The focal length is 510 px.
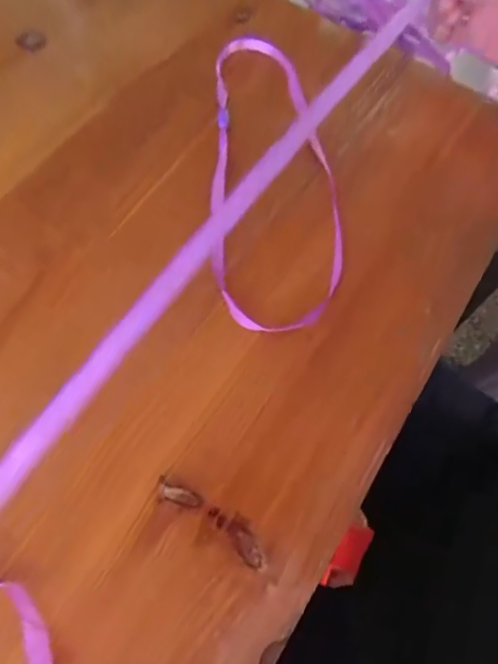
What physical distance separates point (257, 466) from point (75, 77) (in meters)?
0.428

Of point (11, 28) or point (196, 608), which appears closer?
point (196, 608)

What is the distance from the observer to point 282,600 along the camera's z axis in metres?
0.266

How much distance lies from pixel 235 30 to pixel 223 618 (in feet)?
1.551

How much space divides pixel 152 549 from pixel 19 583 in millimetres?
65

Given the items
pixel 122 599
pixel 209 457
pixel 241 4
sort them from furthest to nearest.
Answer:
1. pixel 241 4
2. pixel 209 457
3. pixel 122 599

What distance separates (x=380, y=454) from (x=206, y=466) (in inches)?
4.01

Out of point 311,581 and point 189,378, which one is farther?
point 189,378

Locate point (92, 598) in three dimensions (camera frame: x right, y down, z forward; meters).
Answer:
(-0.079, 0.135, 0.261)

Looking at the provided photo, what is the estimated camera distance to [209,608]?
10.42 inches

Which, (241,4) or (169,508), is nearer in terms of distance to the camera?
(169,508)

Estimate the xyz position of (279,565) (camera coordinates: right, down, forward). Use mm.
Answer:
(17, 125, 272)

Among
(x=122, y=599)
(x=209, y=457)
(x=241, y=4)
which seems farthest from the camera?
(x=241, y=4)

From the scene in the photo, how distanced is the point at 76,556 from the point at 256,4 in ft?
1.503

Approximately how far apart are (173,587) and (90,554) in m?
0.046

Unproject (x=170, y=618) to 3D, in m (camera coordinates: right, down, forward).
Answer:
(-0.040, 0.146, 0.262)

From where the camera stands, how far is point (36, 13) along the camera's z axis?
48.8 centimetres

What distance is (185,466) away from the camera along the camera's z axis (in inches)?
11.34

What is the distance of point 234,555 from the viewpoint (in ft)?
0.897

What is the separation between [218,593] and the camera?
0.267 meters

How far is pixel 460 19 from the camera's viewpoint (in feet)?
1.133

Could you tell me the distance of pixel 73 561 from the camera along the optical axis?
264mm

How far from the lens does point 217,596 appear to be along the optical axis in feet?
0.875
